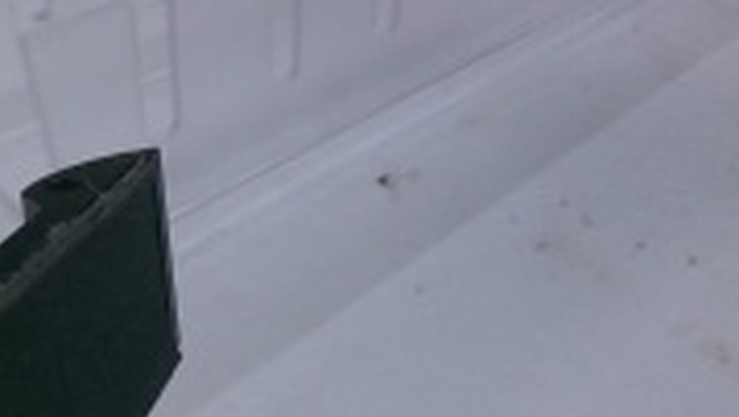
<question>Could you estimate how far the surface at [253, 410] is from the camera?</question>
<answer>I'd say 20.3 centimetres.</answer>
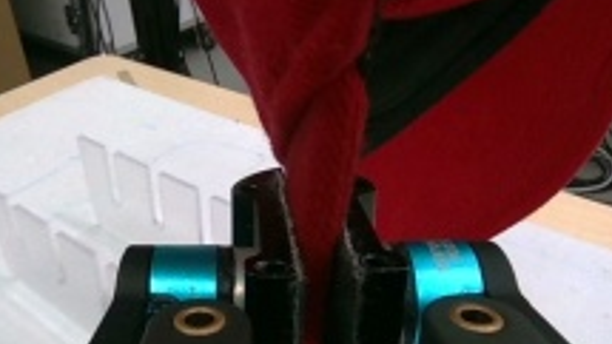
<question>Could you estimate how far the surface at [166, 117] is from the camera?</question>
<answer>I'd say 51.8 centimetres.</answer>
